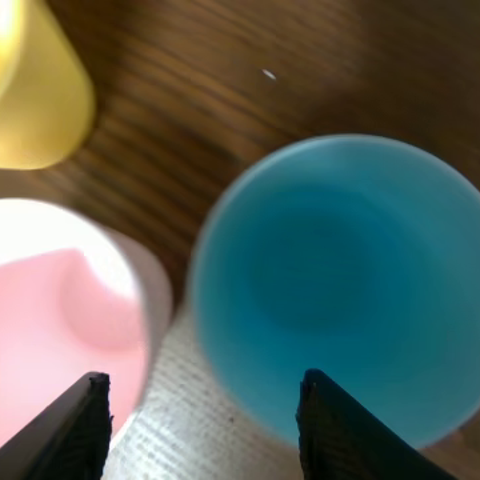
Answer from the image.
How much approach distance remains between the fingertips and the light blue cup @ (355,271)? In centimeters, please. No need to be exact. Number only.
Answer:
8
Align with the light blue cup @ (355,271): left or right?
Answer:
right
